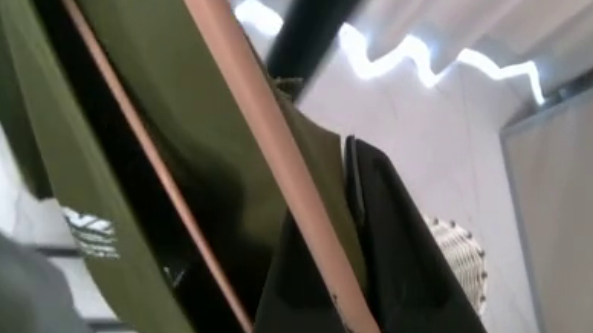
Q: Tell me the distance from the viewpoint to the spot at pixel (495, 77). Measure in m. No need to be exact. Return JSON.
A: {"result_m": 1.5}
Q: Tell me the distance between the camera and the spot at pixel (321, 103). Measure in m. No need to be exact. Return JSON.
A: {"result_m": 1.3}
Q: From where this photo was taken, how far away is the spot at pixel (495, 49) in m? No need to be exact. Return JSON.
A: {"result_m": 1.4}
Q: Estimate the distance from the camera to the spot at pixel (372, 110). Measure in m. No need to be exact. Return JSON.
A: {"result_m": 1.4}
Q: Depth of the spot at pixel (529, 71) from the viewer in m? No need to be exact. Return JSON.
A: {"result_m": 1.5}
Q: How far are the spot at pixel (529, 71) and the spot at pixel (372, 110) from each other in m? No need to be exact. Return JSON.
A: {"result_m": 0.5}
